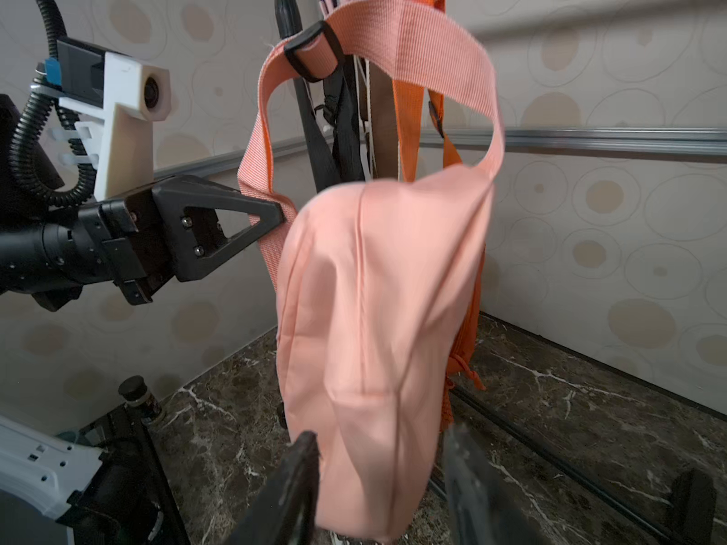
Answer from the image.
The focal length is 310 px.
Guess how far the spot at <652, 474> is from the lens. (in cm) 44.4 cm
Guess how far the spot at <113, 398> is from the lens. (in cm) 70.4 cm
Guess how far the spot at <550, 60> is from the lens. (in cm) 49.6 cm
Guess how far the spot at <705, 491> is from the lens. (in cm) 38.6 cm
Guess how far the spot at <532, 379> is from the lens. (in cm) 61.1 cm
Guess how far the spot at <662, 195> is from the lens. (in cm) 46.3 cm
